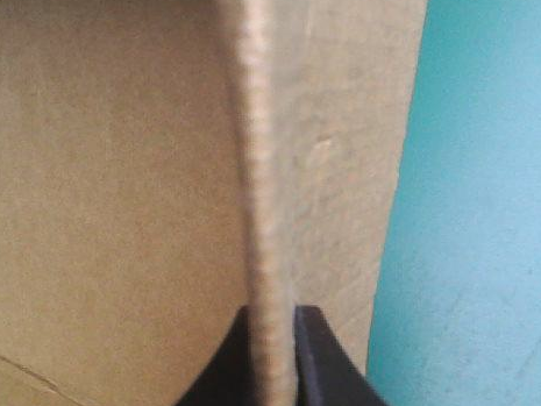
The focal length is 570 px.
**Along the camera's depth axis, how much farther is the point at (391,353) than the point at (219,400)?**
~25.1 cm.

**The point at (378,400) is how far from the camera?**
~8.5 cm.

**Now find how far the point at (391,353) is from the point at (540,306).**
~8.7 cm.

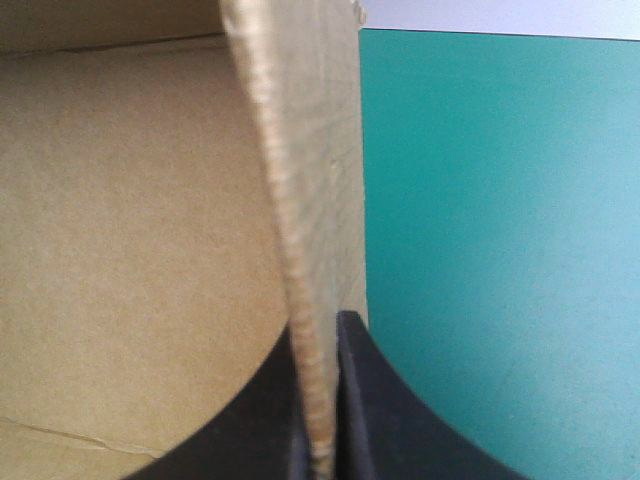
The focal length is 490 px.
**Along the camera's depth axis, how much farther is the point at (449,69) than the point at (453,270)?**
~8.8 cm.

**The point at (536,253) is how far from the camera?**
~36.7 cm.

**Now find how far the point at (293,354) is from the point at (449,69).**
~43.7 cm.

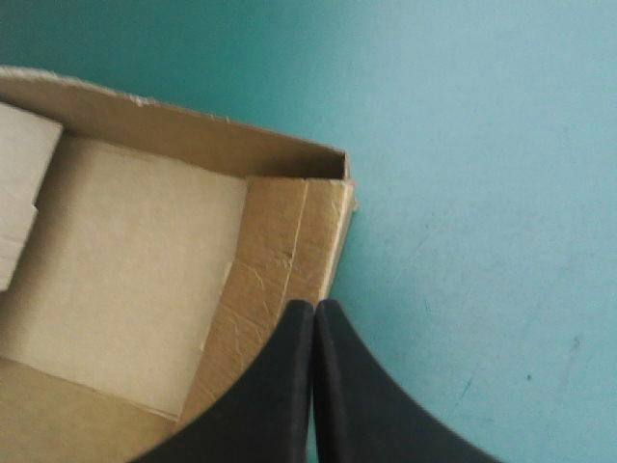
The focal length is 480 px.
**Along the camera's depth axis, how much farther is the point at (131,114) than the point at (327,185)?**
~4.4 cm.

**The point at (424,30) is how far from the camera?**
~35.9 cm.

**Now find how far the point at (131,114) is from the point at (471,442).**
~29.7 cm.

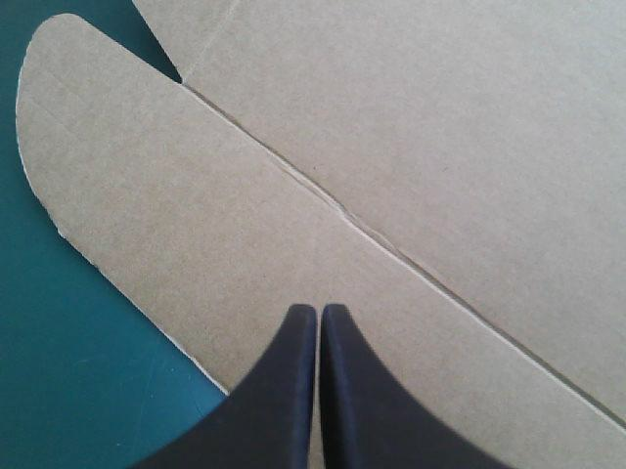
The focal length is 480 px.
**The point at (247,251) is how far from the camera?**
~24.9 cm.

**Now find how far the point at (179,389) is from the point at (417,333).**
~11.4 cm.

